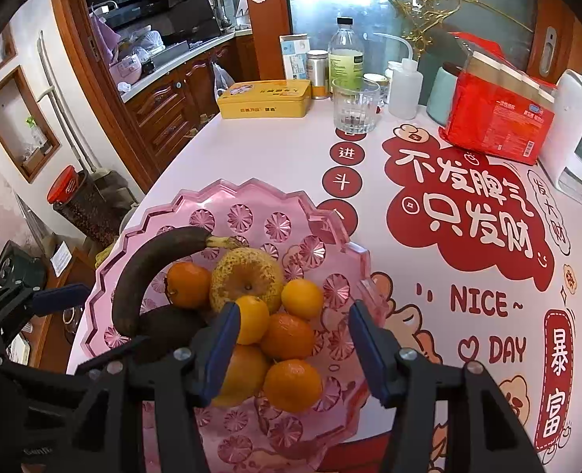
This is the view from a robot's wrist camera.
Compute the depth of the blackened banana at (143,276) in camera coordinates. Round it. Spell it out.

twenty centimetres

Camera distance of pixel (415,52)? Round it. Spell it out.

thirty-eight centimetres

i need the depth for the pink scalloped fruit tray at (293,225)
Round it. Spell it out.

twenty-three centimetres

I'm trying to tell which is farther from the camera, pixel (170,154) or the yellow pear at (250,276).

pixel (170,154)

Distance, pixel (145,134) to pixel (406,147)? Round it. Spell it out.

one hundred twenty-two centimetres

